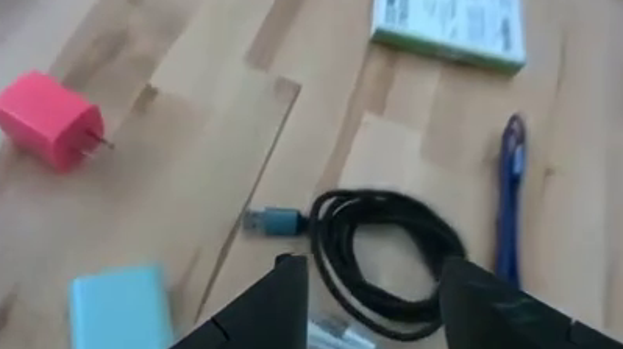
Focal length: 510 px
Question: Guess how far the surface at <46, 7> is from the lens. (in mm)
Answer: 328 millimeters

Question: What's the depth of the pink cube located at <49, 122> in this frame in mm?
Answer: 253 millimeters

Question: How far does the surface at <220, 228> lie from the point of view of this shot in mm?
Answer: 278 millimeters

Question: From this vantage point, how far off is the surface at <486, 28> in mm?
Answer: 376 millimeters

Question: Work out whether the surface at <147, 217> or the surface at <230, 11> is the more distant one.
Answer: the surface at <230, 11>

